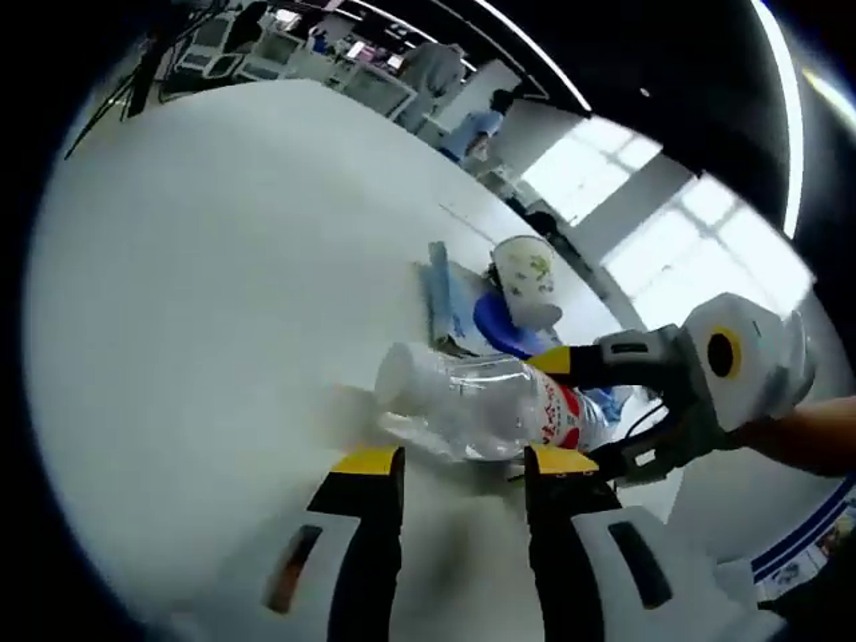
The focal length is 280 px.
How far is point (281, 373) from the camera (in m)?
0.108
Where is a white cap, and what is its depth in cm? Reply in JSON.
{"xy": [411, 380], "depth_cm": 10.6}
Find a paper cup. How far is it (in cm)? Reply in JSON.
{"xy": [524, 260], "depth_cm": 26.9}
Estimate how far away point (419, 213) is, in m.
0.339
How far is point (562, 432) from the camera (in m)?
0.139
